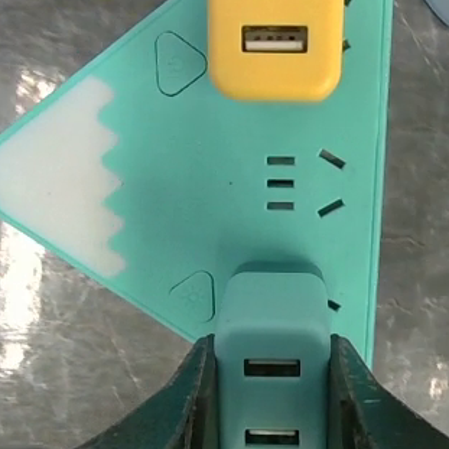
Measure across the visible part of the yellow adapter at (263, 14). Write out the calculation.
Physical size ≈ 2.6 cm
Opposite edges: (208, 14), (344, 14)
Size in pixels = 344 - 208 = 136 px
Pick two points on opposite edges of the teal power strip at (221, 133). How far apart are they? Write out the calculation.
Physical size ≈ 10.0 cm
Opposite edges: (16, 121), (383, 143)
Size in pixels = √((383 - 16)² + (143 - 121)²) = 368 px
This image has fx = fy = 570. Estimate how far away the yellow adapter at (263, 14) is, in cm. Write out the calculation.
Depth = focal length × physical size / size in pixels = 570 × 2.6 / 136 = 10.9 cm
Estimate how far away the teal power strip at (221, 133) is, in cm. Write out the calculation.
Depth = focal length × physical size / size in pixels = 570 × 10.0 / 368 = 15.5 cm
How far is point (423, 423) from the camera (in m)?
0.088
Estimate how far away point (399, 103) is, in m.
0.240
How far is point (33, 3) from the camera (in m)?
0.196
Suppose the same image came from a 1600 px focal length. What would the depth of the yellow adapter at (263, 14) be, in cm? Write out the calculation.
Depth = focal length × physical size / size in pixels = 1600 × 2.6 / 136 = 30.6 cm
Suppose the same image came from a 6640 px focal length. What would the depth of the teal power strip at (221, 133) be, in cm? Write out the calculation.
Depth = focal length × physical size / size in pixels = 6640 × 10.0 / 368 = 180.4 cm
